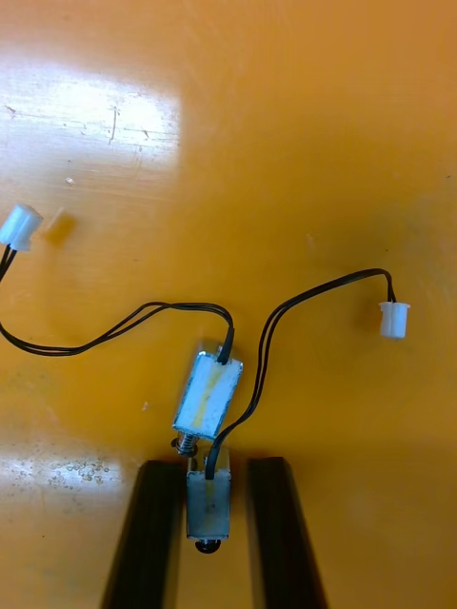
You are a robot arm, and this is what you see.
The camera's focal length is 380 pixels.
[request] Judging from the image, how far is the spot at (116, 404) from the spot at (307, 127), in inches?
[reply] 3
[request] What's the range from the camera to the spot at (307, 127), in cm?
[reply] 8
